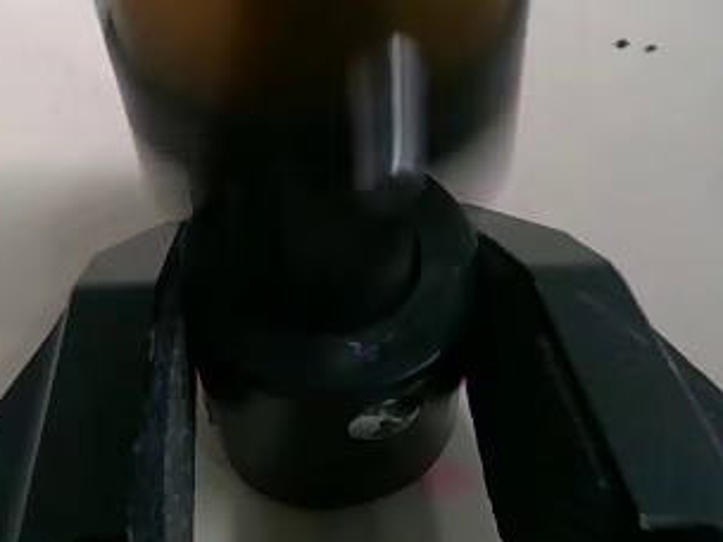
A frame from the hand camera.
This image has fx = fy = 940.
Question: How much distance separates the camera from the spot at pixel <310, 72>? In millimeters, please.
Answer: 67

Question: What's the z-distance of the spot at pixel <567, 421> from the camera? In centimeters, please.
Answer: 6.9

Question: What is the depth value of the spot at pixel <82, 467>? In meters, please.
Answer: 0.063

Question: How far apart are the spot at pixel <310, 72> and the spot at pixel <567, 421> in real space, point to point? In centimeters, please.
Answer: 3.0

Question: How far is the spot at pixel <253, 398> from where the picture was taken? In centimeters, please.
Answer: 8.2

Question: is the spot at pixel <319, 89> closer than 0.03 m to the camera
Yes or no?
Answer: No.

